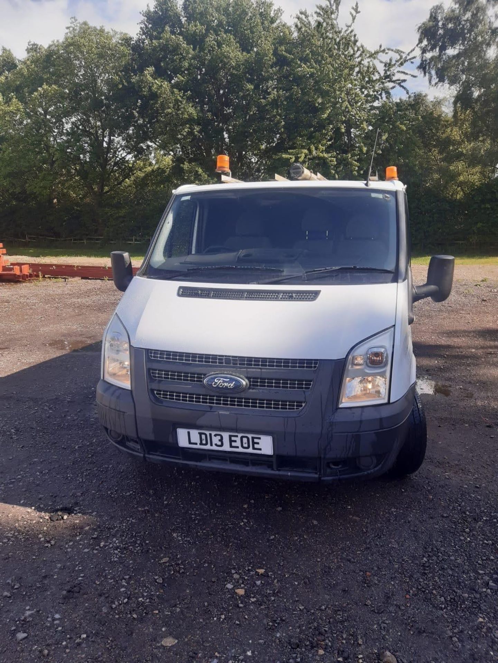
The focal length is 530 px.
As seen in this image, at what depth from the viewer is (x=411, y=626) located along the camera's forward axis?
97.3 inches

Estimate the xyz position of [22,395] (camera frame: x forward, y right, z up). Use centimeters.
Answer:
(577, -247, -70)

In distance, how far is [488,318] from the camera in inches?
390

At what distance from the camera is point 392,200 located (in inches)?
165

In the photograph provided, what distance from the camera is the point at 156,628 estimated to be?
246 centimetres

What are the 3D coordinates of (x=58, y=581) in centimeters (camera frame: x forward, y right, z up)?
(276, -99, -131)

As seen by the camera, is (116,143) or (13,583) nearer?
(13,583)

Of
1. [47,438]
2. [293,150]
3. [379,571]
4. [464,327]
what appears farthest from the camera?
[293,150]

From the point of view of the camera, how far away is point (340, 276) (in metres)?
3.61

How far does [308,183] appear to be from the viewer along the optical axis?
438cm

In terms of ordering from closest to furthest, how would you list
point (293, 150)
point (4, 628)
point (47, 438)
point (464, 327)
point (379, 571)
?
point (4, 628) < point (379, 571) < point (47, 438) < point (464, 327) < point (293, 150)

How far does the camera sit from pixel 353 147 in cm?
2789

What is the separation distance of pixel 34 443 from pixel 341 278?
2943 mm

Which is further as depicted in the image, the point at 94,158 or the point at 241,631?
the point at 94,158

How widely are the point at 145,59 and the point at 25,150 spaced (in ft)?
33.6

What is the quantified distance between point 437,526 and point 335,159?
25347mm

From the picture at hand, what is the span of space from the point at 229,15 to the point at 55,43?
12550mm

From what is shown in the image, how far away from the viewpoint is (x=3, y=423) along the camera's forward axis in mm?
4973

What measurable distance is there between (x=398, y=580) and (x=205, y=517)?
123 centimetres

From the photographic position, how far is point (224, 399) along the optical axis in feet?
10.1

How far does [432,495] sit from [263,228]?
233cm

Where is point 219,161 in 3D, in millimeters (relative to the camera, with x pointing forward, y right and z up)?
(5297, -298, 1708)
